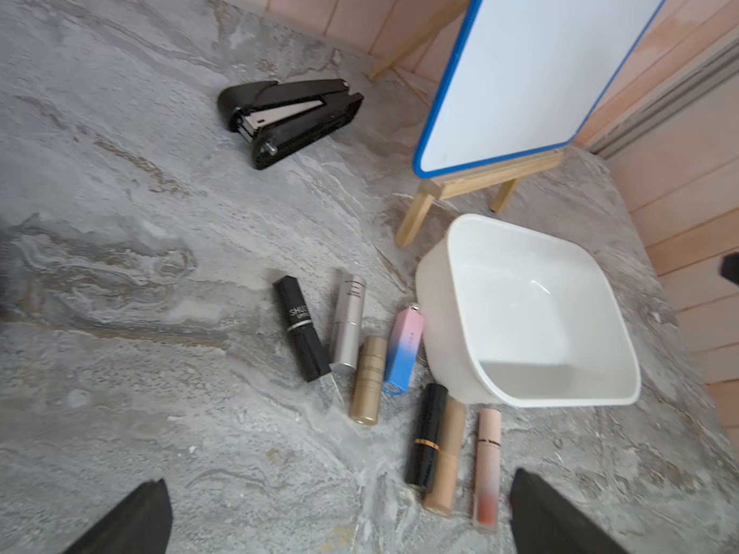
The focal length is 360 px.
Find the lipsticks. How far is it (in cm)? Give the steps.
Location: (301, 326)
Endpoints: (281, 279), (320, 377)
Size in the image = √((320 − 281)² + (377 − 279)²) = 105 px
True size ≈ 7.4 cm
Depth = focal length × true size ÷ size in the image = 360 × 7.4 ÷ 105 = 25.4 cm
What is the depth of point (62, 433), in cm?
19.5
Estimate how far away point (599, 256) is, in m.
0.556
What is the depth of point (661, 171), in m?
0.653
